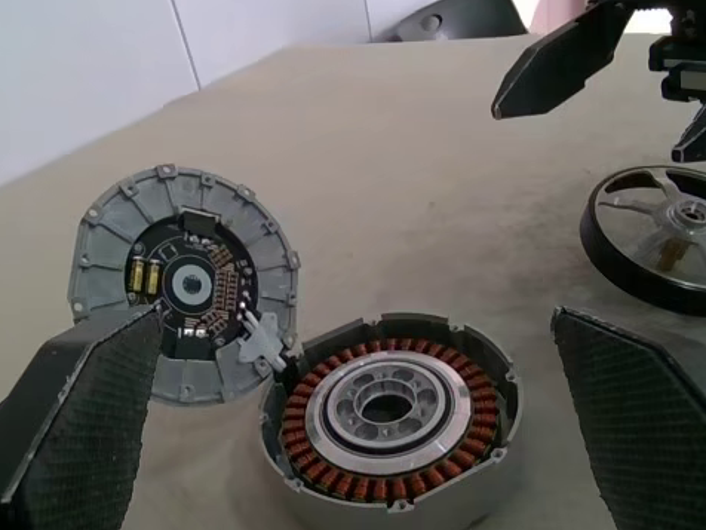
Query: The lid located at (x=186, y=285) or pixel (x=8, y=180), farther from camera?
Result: pixel (x=8, y=180)
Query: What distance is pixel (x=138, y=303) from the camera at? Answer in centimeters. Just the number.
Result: 18
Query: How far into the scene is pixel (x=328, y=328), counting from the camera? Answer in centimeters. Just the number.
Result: 25
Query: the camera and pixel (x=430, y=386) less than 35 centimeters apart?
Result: Yep.
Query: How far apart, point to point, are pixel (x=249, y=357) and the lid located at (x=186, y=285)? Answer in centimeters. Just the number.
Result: 3
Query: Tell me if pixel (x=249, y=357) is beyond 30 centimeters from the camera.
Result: Nope.
